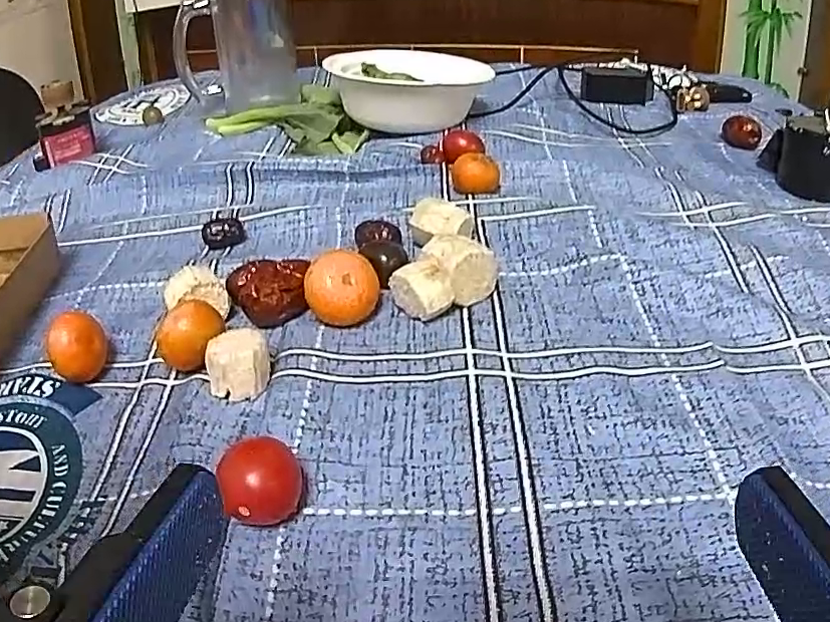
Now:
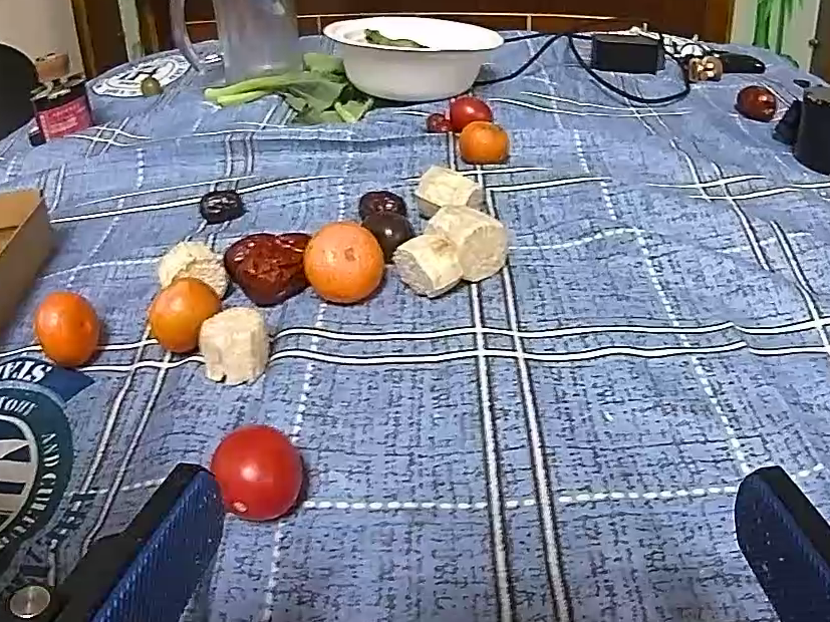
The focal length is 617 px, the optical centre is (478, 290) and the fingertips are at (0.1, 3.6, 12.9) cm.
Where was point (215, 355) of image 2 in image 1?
[219, 373]
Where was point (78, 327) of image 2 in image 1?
[88, 345]
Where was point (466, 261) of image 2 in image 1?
[457, 286]
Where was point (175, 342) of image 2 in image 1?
[180, 361]
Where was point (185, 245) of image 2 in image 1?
[189, 269]
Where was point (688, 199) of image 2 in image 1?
[672, 226]
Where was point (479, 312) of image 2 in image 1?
[469, 334]
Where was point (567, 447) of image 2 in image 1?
[551, 459]
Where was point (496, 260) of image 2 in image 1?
[486, 285]
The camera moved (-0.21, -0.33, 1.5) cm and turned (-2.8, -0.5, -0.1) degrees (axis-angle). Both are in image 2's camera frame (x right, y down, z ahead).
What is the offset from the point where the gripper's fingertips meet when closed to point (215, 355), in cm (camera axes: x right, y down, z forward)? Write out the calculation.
Same point in image 1: (219, 373)
Lens distortion: noticeable, but triangulation still works here
Corrected for the turn = (219, 373) rotated by (2.8, 0.5, 0.1) degrees = (227, 342)
Shift in y = 342 - 355 = -13 px
Pixels from centre = 342 - 290 = 52 px
Depth = (focal length · move down - pixels from centre · move ahead) / shift = (617 · (-0.33) - 52 · 1.5) / (-13) = (-203.61 - 78) / (-13) = -281.61 / (-13) = 21.7 cm
Right of the camera ≈ -9.9 cm
Down from the camera ≈ 2.5 cm
From the fingertips = (right, down, depth) - fingertips = (-9.9, 2.5, 21.7) - (0.1, 3.6, 12.9) = (-10.0, -1.1, 8.8) cm
Would the fingertips close on that exact spot? no
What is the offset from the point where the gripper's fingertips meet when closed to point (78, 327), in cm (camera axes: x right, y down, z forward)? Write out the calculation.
Same point in image 1: (88, 345)
Lens distortion: noticeable, but triangulation still works here
Corrected for the turn = (88, 345) rotated by (2.8, 0.5, 0.1) degrees = (97, 314)
Shift in x = 97 - 78 = 19 px
Pixels from centre = 97 - 478 = -381 px
Depth = (focal length · move right - pixels from centre · move ahead) / shift = (617 · (-0.21) - (-381) · 1.5) / 19 = (-129.57 - (-571.5)) / 19 = 441.93 / 19 = 23.3 cm
Right of the camera ≈ -17.8 cm
Down from the camera ≈ 1.7 cm
From the fingertips = (right, down, depth) - fingertips = (-17.8, 1.7, 23.3) - (0.1, 3.6, 12.9) = (-17.9, -1.9, 10.4) cm
Would the fingertips close on that exact spot? no
